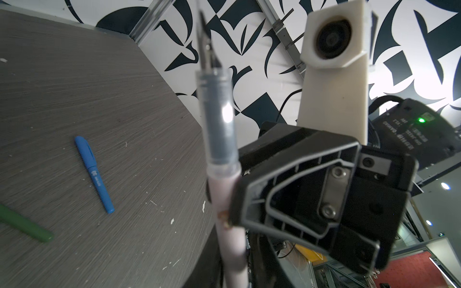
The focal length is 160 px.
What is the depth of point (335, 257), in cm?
9.2
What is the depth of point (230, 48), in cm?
62.5
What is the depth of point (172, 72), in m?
0.688
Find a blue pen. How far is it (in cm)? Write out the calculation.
Position in the image: (85, 151)
Edge pixels: (79, 136), (111, 212)
Apparent size = sqrt((111 - 79)^2 + (212 - 136)^2) = 82 px
True size: about 13.9 cm
Depth = focal length * true size / apparent size = 160 * 13.9 / 82 = 27.1 cm
